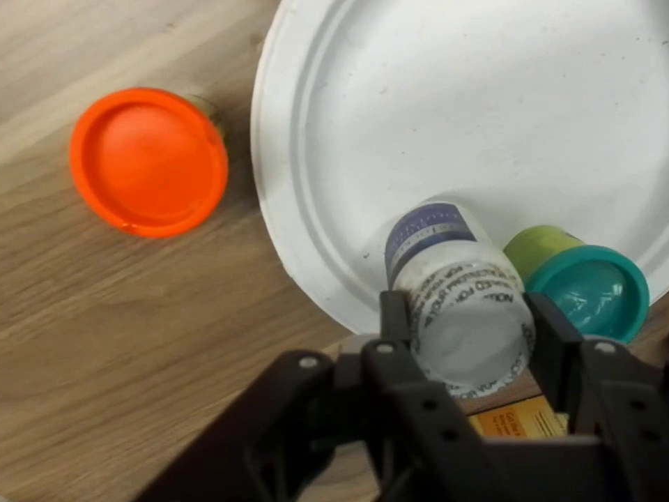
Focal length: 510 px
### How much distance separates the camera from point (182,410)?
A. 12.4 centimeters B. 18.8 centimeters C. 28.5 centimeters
C

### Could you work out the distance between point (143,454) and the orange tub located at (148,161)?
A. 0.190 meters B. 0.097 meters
A

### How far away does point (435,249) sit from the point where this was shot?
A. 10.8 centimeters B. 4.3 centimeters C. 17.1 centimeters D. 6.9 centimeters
C

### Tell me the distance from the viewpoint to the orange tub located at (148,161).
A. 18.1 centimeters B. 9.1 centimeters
A

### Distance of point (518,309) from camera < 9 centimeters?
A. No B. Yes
A

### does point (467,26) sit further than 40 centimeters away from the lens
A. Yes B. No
B

